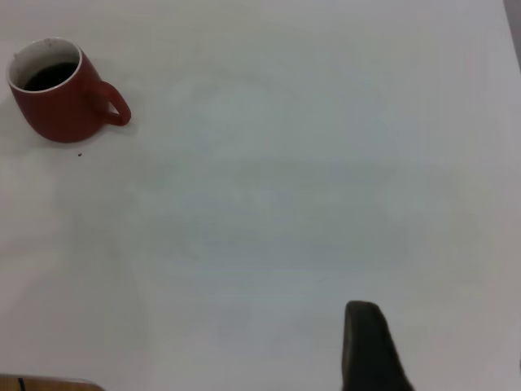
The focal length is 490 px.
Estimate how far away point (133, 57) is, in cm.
64.6
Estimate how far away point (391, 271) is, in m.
0.498
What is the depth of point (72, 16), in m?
0.684
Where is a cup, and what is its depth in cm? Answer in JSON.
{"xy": [61, 94], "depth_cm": 51.5}
